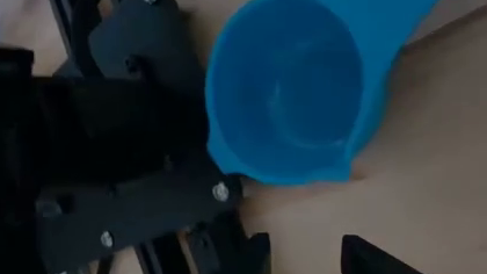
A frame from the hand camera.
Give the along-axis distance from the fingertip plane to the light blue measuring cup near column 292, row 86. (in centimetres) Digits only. 7.8
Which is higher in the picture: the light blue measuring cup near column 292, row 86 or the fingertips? the light blue measuring cup near column 292, row 86
